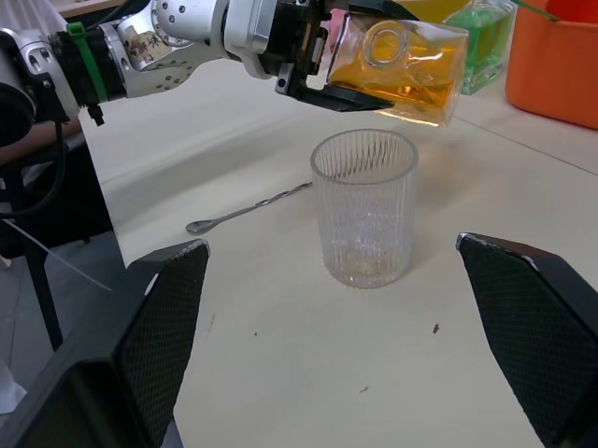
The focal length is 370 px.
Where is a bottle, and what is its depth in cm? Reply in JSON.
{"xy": [407, 63], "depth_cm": 25.2}
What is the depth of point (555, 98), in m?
0.378
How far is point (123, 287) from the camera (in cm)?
6.8
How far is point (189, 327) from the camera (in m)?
0.088
